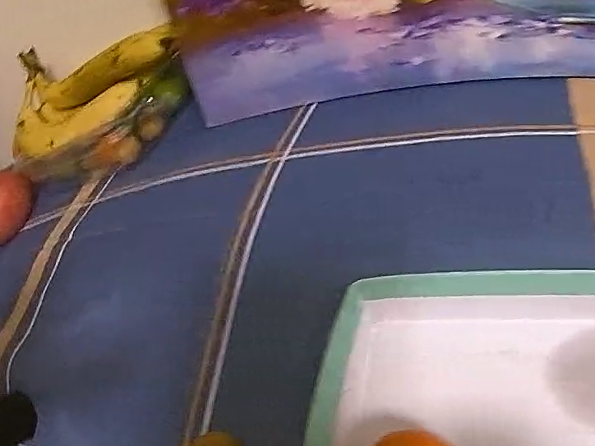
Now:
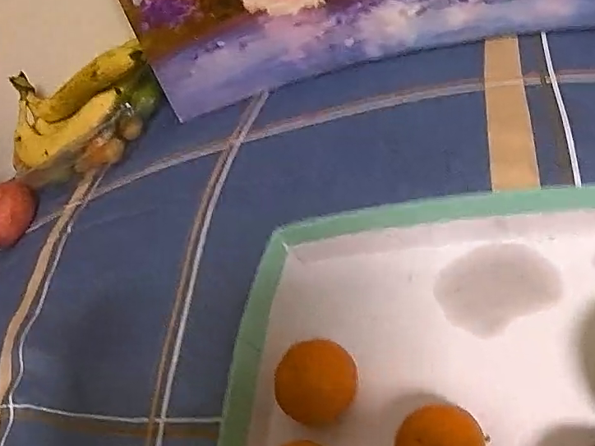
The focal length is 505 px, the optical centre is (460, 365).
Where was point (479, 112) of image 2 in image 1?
[576, 161]
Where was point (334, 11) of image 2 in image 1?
[406, 22]
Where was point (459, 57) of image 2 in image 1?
[542, 94]
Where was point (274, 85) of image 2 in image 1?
[326, 96]
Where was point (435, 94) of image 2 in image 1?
[522, 134]
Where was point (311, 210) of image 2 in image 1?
[382, 255]
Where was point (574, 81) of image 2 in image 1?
out of view
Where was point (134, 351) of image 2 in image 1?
[151, 399]
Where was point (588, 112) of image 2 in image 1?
out of view
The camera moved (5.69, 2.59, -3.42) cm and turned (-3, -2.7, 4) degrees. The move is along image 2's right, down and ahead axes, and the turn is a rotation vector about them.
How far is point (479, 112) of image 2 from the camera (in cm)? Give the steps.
Match in image 1: (576, 161)
Lens distortion: too large to triangulate
Estimated depth ~ 28.6 cm
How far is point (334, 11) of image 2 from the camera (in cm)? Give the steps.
Match in image 1: (406, 22)
Lens distortion: too large to triangulate
Estimated depth ~ 31.1 cm
